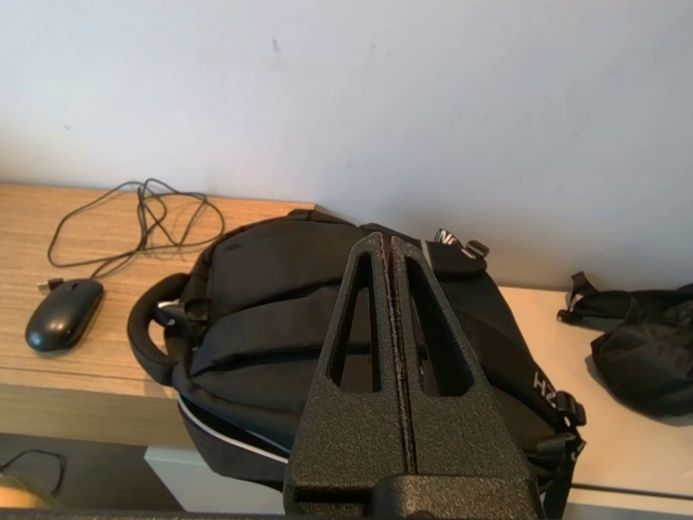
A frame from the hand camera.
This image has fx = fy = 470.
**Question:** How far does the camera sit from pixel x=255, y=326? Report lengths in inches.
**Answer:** 18.8 inches

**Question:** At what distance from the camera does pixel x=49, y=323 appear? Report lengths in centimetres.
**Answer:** 60.8 centimetres

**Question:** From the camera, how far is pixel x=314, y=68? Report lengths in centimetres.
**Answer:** 65.4 centimetres

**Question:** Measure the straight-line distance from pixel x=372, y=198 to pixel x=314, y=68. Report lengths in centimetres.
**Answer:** 23.7 centimetres

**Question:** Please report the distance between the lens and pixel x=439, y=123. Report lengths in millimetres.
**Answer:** 690 millimetres

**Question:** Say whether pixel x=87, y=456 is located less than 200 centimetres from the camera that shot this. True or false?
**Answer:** true

